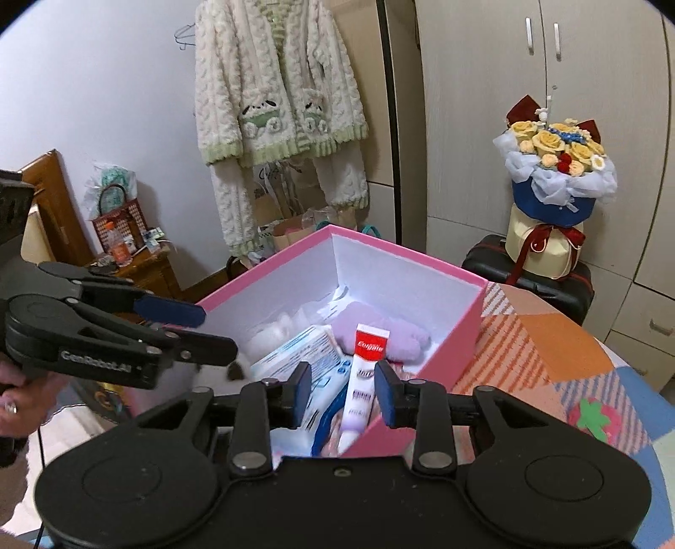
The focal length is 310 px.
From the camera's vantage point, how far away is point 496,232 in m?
0.86

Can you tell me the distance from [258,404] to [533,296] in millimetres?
473

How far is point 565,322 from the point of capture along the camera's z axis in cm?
37.0

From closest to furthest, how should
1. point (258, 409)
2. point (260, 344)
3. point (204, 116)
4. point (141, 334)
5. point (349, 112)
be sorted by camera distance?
point (258, 409) → point (141, 334) → point (260, 344) → point (204, 116) → point (349, 112)

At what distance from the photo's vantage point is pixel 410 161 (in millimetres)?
1098

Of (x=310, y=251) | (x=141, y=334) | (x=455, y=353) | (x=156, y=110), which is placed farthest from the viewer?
(x=156, y=110)

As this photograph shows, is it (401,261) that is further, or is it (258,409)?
(401,261)

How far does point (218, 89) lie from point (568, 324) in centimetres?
96.1

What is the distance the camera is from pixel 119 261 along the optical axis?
955 millimetres

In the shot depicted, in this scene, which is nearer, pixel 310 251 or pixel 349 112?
pixel 310 251

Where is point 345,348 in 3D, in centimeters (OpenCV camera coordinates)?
(0.3, 5.0, 31.4)

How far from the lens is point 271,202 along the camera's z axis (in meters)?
1.47

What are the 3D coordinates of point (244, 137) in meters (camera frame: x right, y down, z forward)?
(-0.289, -0.477, 0.812)

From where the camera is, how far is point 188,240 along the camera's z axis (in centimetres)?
143.7

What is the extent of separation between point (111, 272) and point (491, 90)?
1358mm

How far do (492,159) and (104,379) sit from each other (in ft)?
3.05

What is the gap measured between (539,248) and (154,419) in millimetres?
731

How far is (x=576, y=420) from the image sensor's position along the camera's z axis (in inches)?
8.90

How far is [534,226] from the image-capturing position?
589 mm

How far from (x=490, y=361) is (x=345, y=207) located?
1.00 m

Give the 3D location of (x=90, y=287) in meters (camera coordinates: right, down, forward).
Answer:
(-0.169, -0.007, 0.161)

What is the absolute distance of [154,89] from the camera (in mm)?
972

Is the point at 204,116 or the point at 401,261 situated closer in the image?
the point at 401,261
